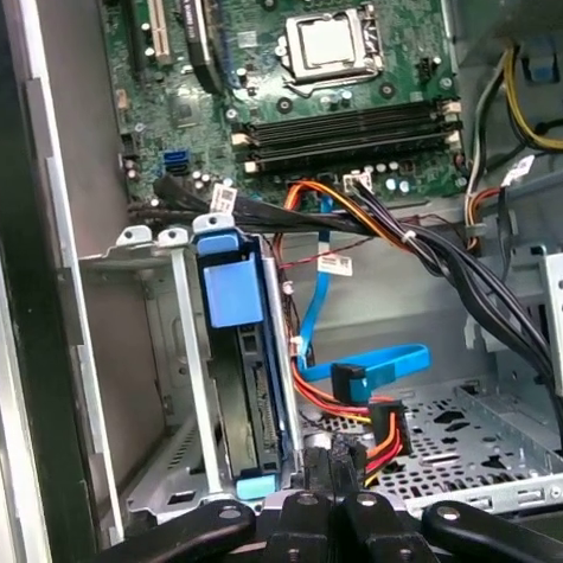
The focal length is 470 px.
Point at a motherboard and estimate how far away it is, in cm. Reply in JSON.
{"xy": [254, 94], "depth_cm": 33.3}
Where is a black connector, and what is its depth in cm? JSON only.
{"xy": [379, 411], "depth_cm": 20.9}
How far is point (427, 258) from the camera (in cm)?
28.1
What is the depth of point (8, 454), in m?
0.359
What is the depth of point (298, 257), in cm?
33.1
